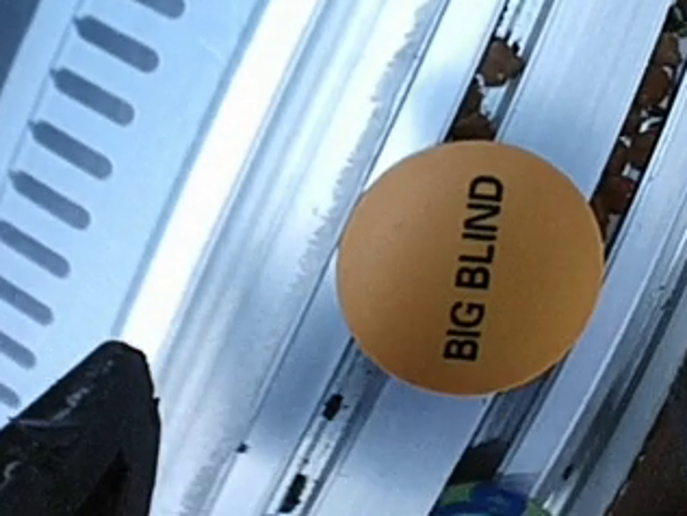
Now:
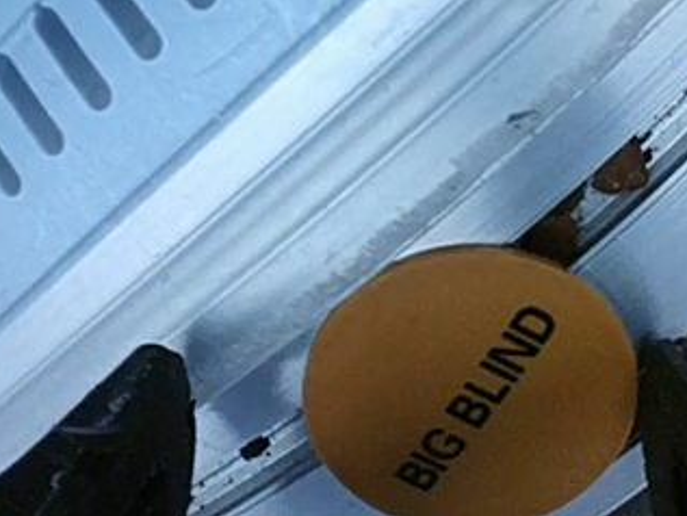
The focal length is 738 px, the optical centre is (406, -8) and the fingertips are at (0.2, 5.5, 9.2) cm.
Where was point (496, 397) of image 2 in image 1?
[487, 257]
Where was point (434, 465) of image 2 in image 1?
[469, 334]
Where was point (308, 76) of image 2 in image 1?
[246, 84]
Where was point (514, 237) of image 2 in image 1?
[441, 137]
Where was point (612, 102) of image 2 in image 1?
[466, 15]
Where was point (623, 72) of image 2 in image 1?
out of view
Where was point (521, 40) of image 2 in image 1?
out of view
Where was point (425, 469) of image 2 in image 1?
[464, 341]
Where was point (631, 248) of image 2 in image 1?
[530, 111]
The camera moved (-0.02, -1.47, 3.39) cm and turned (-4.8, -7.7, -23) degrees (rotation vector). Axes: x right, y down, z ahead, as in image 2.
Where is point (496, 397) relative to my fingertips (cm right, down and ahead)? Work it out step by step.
Match in image 1: (487, 257)
Lens distortion: too large to triangulate
Estimated depth ≈ 9.2 cm
Right of the camera ≈ 1.2 cm
Down from the camera ≈ 5.6 cm
Offset = (right, down, depth) - fingertips = (1.2, 5.6, 9.2) - (0.2, 5.5, 9.2) = (1.0, 0.1, 0.0) cm
Is that point where the fingertips would close? yes
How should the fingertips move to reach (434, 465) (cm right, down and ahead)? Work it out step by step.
Match in image 1: (469, 334)
Lens distortion: too large to triangulate
Estimated depth ≈ 9.1 cm
Right of the camera ≈ 0.4 cm
Down from the camera ≈ 6.8 cm
Offset = (right, down, depth) - fingertips = (0.4, 6.8, 9.1) - (0.2, 5.5, 9.2) = (0.2, 1.3, -0.1) cm
Is that point where the fingertips would close? maybe
